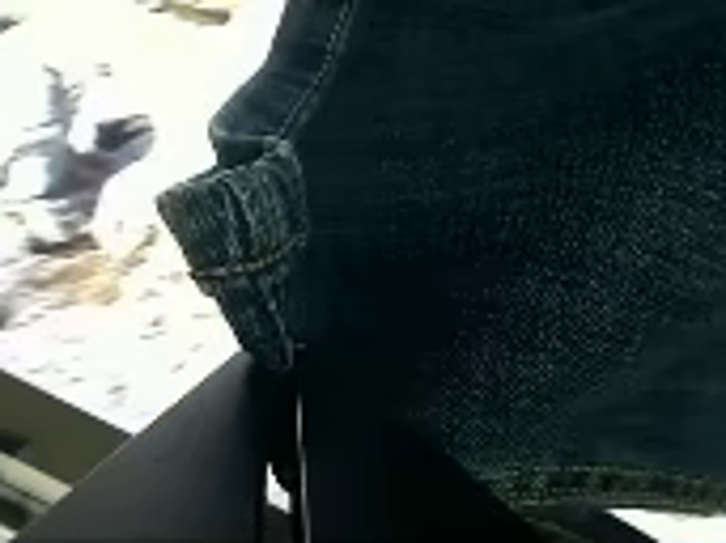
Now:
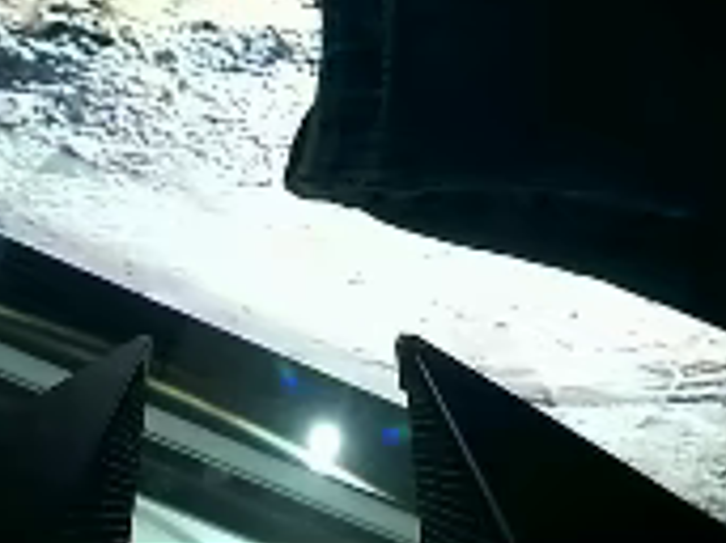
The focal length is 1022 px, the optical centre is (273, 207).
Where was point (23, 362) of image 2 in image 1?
out of view
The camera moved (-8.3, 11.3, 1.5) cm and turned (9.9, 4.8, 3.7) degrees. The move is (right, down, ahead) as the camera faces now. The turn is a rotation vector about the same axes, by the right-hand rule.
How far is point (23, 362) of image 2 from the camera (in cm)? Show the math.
Same point in image 1: out of view, so can't triangulate
Estimated depth ≈ 36.9 cm
